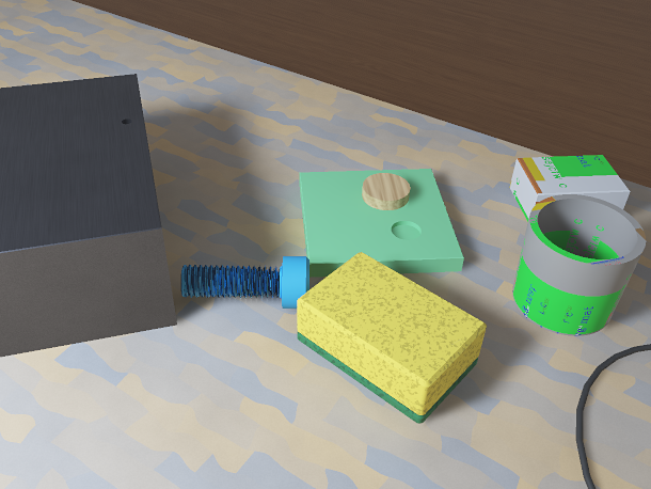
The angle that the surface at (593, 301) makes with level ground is 88°.
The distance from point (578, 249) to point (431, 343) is 5 in.
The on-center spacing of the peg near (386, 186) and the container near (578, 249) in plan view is 5 in.
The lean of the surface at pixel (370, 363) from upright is 0°.
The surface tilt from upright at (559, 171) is 90°.
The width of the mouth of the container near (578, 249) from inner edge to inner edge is 2 in.
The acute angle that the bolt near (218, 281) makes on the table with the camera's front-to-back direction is 88°.
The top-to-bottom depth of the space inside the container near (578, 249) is 2 in.
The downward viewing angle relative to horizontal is 41°.
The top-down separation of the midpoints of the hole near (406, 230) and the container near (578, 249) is 4 in.
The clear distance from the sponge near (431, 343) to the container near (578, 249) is 2 in.
